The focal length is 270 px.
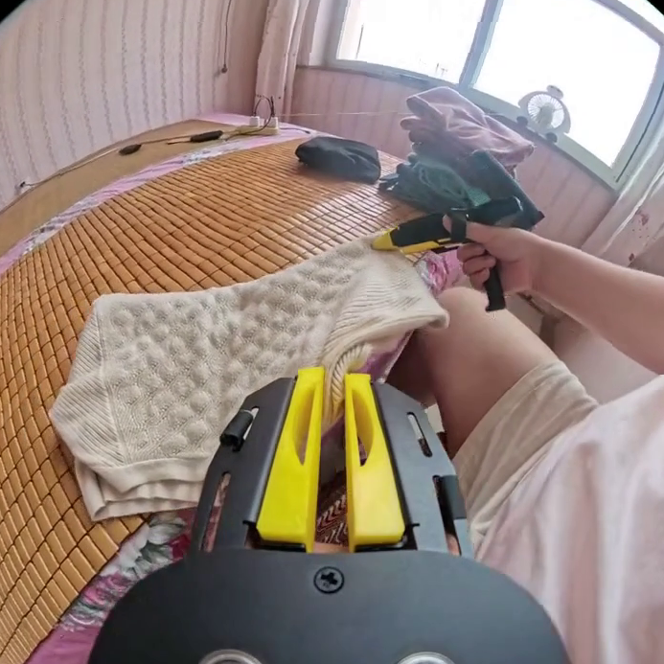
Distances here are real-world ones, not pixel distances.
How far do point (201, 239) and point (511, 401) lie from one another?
65.0 cm

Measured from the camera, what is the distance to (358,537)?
5.4cm

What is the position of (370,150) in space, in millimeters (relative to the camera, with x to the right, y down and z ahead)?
(146, -739, 964)

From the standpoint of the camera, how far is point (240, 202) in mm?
678

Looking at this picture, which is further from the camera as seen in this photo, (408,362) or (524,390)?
(408,362)

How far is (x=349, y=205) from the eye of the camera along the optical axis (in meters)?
0.731

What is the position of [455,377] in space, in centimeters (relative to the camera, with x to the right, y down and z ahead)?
(18.0, 6.2, 36.3)

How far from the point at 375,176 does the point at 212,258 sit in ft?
2.170

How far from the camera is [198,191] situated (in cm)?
71.4

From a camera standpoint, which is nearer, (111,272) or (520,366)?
(520,366)

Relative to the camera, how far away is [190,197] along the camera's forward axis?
0.684 m

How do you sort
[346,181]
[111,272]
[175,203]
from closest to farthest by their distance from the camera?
[111,272], [175,203], [346,181]

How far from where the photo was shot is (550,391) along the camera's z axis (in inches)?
9.60

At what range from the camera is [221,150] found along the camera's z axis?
99.1 centimetres

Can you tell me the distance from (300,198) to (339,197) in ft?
0.384

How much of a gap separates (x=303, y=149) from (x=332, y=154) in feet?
0.352

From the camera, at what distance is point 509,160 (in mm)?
600

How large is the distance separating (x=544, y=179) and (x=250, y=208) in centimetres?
170.0

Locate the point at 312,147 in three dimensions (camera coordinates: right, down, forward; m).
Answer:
(-0.070, -0.649, 0.831)

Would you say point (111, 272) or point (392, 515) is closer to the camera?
point (392, 515)

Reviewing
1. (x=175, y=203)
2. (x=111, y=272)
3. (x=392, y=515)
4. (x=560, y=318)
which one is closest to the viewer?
(x=392, y=515)

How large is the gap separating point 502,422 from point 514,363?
0.087 m

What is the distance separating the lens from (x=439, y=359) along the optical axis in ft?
1.338
